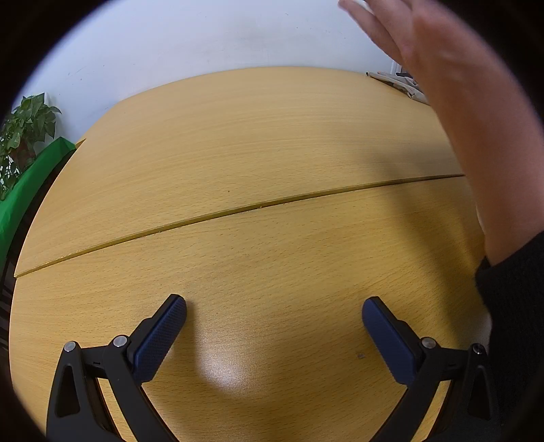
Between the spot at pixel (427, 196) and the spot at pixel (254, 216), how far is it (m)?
~0.173 meters
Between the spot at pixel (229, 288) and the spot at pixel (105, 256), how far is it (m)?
~0.108 meters
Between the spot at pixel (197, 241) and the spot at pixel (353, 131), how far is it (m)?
~0.229 meters
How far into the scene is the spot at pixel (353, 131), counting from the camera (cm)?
~23.3 centimeters
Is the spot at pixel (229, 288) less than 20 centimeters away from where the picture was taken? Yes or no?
yes
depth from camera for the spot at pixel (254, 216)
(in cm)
~14.7 centimeters
